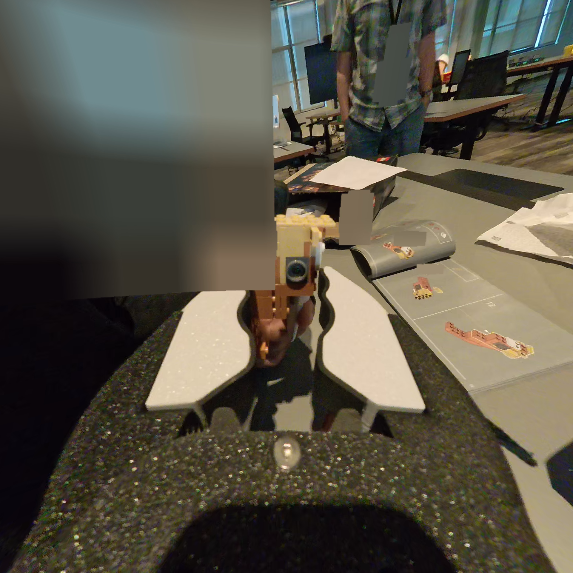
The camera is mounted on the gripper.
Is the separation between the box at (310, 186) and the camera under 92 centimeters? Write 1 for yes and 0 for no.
1
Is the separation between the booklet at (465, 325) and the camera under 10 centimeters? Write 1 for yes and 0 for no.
0
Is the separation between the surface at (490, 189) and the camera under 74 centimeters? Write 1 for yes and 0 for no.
1
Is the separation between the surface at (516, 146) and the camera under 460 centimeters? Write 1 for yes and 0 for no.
1
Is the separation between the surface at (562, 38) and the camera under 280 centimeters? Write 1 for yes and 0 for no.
0
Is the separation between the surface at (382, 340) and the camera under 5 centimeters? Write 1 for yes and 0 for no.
0
